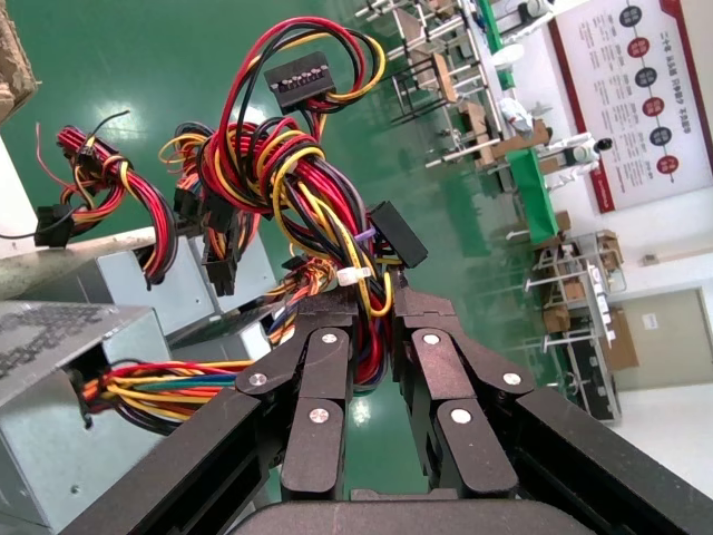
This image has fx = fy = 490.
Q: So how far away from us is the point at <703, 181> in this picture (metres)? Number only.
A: 5.831
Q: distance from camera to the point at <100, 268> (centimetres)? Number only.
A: 30.5
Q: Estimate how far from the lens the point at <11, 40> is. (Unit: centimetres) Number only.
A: 29.7
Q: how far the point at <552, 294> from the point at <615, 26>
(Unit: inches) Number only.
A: 128.8
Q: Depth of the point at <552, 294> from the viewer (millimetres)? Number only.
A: 6369
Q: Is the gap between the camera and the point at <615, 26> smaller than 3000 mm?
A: no
